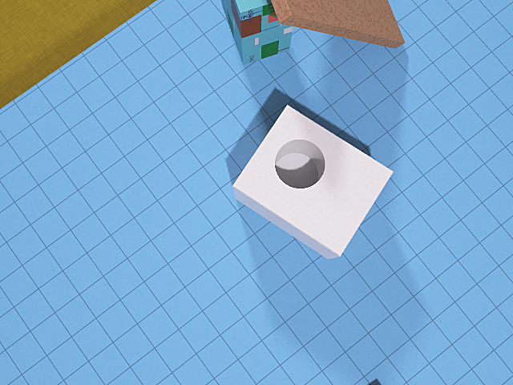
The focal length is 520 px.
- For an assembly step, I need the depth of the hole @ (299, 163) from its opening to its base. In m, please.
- 0.036 m.
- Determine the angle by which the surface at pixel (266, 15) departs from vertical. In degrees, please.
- 0 deg.
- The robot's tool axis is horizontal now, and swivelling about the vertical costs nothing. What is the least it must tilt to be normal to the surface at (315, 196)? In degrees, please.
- 90 deg.
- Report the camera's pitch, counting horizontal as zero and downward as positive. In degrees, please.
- 81 deg.
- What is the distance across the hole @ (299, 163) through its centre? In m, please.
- 0.031 m.
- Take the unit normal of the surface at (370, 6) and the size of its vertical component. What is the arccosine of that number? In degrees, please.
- 46 deg.
